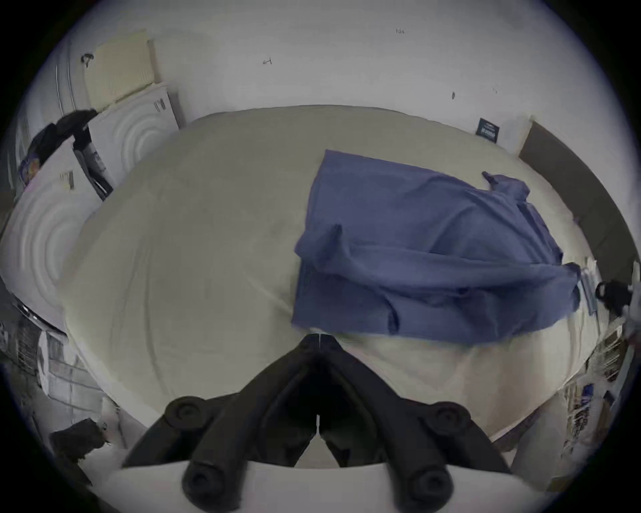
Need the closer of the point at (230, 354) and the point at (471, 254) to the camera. The point at (230, 354) is closest.
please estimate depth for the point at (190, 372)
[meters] Around 0.145 m.
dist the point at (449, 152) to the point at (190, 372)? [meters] Best guess: 0.745 m.
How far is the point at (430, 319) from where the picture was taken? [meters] Looks like 0.174 m.
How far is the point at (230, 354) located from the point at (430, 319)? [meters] ~0.211 m
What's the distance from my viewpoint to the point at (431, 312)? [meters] Around 0.177 m.
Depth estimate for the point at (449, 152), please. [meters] Its depth is about 0.432 m.
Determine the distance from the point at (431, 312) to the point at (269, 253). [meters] approx 0.199 m
